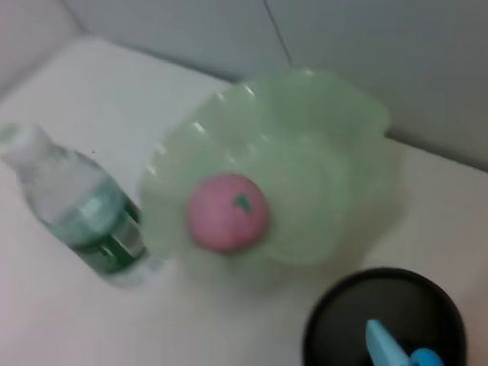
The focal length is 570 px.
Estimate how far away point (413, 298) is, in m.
0.317
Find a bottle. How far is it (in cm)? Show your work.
Position in the image: (75, 199)
Edge pixels: (3, 126), (137, 261)
Size in pixels = sqrt((137 - 3)^2 + (261 - 126)^2) = 190 px
True size: about 15.0 cm
Depth = focal length * true size / size in pixels = 570 * 15.0 / 190 = 45.0 cm
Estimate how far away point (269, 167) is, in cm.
54.1
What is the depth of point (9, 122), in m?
0.753
